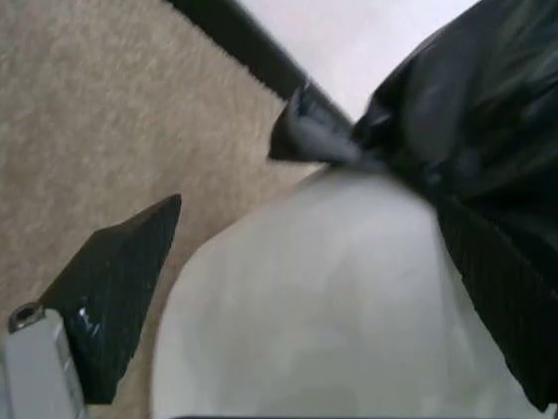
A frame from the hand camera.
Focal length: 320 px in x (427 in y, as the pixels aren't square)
Need depth of pixel [55, 295] from the camera. [millimetres] 75 millimeters.
Need depth of pixel [30, 292] from the camera. [millimetres] 197 millimeters.
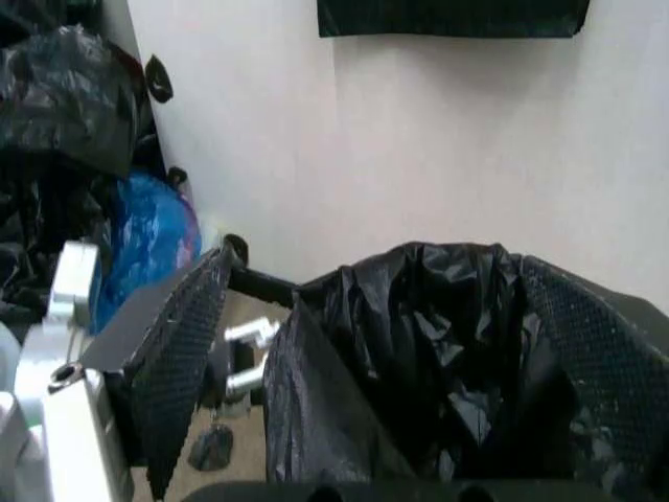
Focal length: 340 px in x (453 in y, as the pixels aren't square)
Need depth of the crinkled bag located at [439, 346] from the camera. [millimetres] 317 millimeters.
Need depth of pixel [314, 178] from the camera. [millimetres] 587 millimeters.
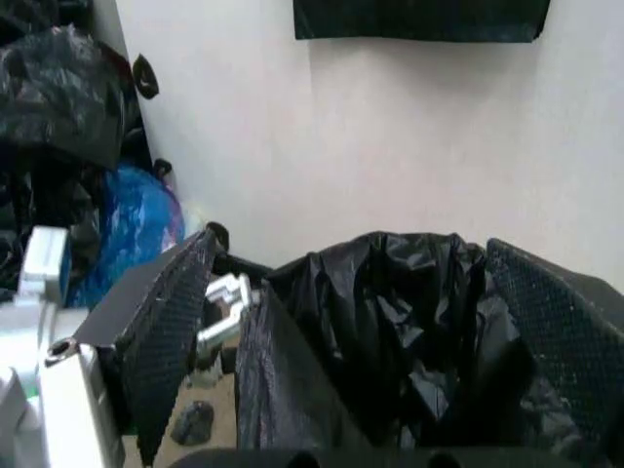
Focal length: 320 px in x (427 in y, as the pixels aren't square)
Need depth of the crinkled bag located at [409, 332] from the camera. [millimetres] 317 millimeters.
Need depth of pixel [293, 290] from the camera. [millimetres] 291 millimeters.
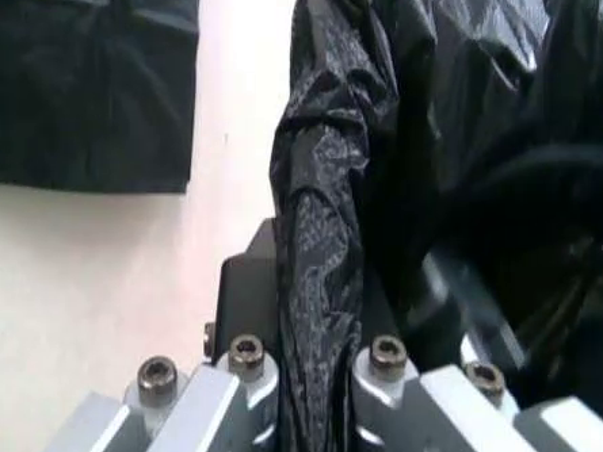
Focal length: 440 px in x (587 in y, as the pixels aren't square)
Need depth of the garbage bag located at [472, 138] from the camera. [millimetres] 126 millimeters.
Need depth of pixel [11, 447] from the camera. [millimetres] 396 millimeters.
